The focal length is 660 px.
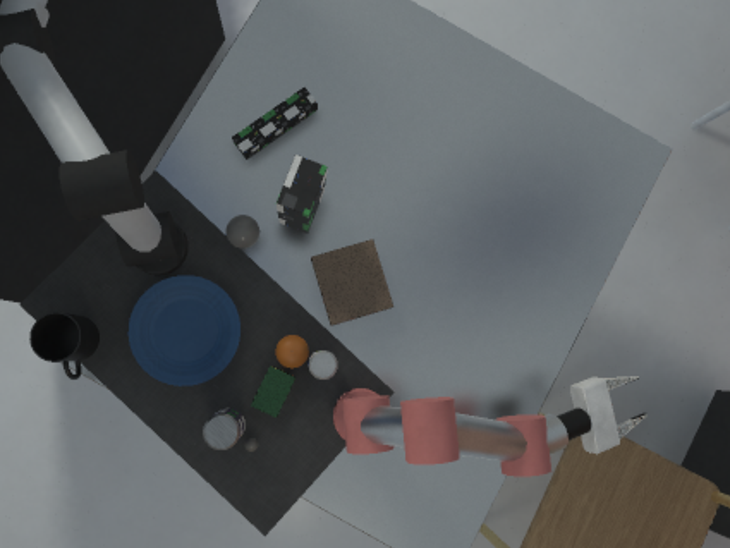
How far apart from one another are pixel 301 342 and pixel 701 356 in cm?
158.7

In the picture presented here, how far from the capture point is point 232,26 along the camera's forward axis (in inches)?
87.83

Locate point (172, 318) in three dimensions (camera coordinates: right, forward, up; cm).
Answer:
(-38.4, 131.1, -9.0)

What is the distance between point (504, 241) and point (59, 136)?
0.869 meters

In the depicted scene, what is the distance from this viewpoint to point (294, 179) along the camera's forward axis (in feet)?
3.901

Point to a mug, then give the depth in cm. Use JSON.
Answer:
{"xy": [62, 339], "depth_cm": 128.6}

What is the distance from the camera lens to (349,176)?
138.5 cm

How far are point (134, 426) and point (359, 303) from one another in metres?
1.099

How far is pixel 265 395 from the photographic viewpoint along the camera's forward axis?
4.232 feet

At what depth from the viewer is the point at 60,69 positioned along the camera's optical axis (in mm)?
1396

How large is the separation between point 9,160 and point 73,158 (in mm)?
551

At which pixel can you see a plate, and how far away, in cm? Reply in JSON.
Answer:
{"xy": [184, 330], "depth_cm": 131.1}

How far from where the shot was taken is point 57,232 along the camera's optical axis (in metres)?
1.785

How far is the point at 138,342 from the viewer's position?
50.71 inches

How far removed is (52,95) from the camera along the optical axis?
3.213 ft

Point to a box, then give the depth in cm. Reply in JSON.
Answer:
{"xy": [351, 282], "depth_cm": 132.2}

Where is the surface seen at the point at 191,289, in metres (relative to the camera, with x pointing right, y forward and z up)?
(-0.347, 1.314, -0.032)
